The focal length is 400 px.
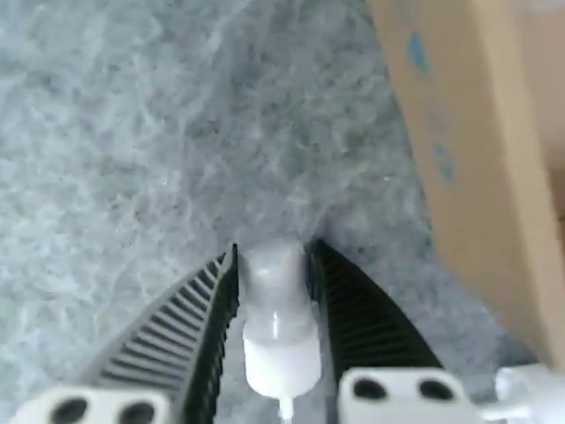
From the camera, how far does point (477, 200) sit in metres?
0.077

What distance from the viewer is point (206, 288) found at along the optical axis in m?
0.107

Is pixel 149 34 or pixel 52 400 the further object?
pixel 149 34

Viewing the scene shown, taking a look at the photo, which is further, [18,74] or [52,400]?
[18,74]

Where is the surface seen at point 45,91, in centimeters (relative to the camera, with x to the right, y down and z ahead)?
(-6.5, -3.3, 11.0)

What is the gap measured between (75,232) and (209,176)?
0.143ft

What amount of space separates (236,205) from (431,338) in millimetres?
75

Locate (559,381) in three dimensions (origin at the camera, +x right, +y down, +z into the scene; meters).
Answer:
(0.082, 0.050, 0.117)

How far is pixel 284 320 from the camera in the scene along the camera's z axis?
115mm

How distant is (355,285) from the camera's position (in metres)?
0.107

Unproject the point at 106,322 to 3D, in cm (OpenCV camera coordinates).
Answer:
(-5.5, 3.4, 12.5)

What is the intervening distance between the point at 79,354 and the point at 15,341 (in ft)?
0.067

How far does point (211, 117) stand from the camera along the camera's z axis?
0.112 meters

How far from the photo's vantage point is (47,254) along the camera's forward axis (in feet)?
0.394

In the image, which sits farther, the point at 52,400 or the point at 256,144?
the point at 256,144

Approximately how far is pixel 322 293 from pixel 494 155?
0.186 feet

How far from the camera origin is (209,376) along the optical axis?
0.290ft

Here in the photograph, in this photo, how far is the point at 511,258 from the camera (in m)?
0.071

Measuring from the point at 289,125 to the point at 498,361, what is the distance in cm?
10.2

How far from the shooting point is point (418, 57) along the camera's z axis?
0.080 metres

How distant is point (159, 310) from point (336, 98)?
73mm
